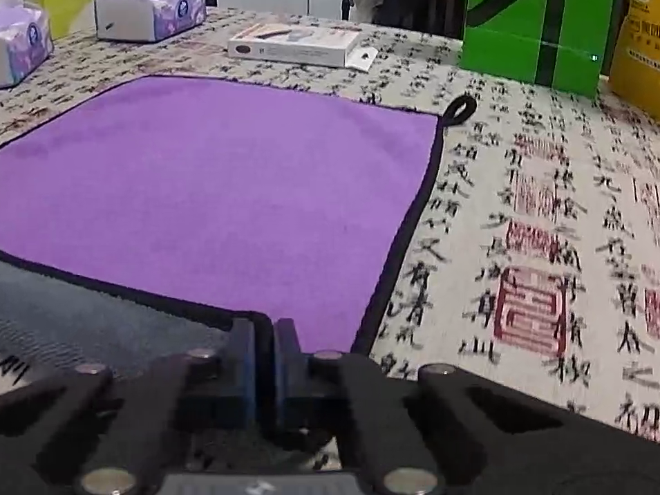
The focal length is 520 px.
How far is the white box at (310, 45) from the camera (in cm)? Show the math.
Actual span ≈ 13.7 cm
Opposite edges: (230, 38), (354, 49)
Span in pixels = √((354 - 230)² + (49 - 38)²) = 124 px
Distance from the camera = focal length × actual span / span in pixels = 520 × 13.7 / 124 = 57.5 cm
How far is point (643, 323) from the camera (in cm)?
19.7
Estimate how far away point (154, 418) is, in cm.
7.0
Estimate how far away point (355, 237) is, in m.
0.254
